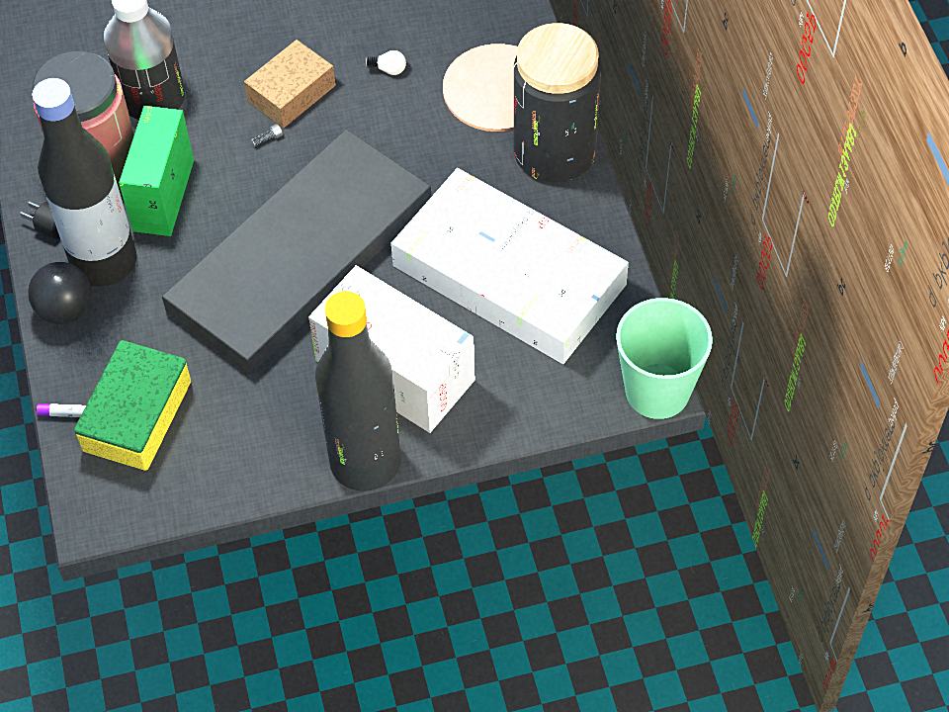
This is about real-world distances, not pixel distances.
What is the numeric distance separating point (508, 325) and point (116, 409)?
34.2 cm

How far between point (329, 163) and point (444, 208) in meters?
0.12

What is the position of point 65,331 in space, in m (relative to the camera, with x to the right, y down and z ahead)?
(-0.358, -0.021, 1.692)

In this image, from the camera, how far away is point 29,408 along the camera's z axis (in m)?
2.59

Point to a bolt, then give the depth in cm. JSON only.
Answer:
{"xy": [268, 134], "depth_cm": 179.4}

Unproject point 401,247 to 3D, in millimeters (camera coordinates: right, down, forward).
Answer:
(-64, -95, 1689)

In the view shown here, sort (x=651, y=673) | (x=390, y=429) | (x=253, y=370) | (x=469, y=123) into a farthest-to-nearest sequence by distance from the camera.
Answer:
1. (x=651, y=673)
2. (x=469, y=123)
3. (x=253, y=370)
4. (x=390, y=429)

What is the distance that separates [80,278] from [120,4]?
24.5cm

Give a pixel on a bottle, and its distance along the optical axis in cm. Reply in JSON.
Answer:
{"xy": [143, 58], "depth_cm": 172.4}

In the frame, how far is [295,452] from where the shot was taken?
162.5 cm

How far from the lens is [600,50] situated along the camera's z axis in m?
2.69

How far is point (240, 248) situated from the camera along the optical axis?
1.71m

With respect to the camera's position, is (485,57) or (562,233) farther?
(485,57)

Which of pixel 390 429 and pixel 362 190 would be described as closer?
pixel 390 429

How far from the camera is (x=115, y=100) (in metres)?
1.69

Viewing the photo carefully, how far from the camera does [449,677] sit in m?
2.37

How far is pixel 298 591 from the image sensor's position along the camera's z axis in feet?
8.00

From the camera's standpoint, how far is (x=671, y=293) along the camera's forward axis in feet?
8.53

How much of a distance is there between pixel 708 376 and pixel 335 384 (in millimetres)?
1103
